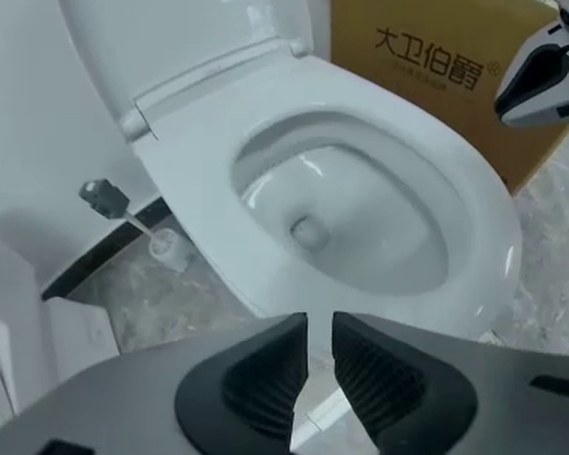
Operator: Of point (287,116) and point (234,301), is the latter farther from the camera?
Robot: Yes.
Operator: Point (359,3) or point (304,18), which one's closer? Use a full sentence.
Robot: Between point (359,3) and point (304,18), the nearer to the camera turns out to be point (304,18).
Operator: Give a pixel on the toilet brush, and its distance along the optical axis in centimetres.
Robot: (117,200), 46.8 cm
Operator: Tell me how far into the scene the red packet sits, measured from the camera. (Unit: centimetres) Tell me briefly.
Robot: I can't see the red packet here.
